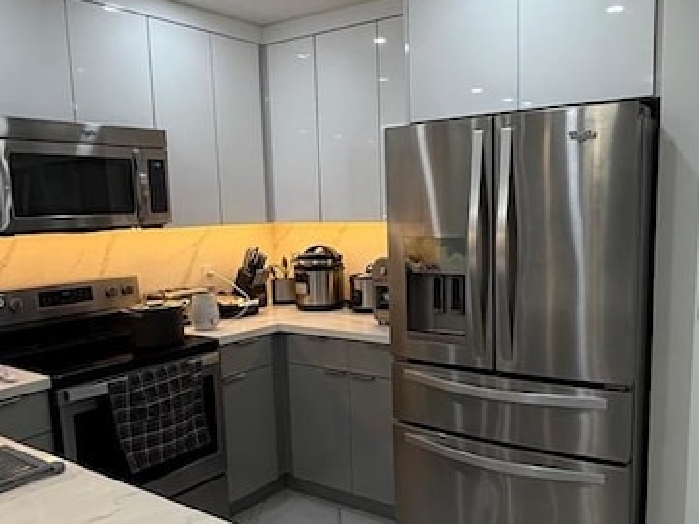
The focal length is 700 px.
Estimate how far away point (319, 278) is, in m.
3.77
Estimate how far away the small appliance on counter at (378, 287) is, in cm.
352.7
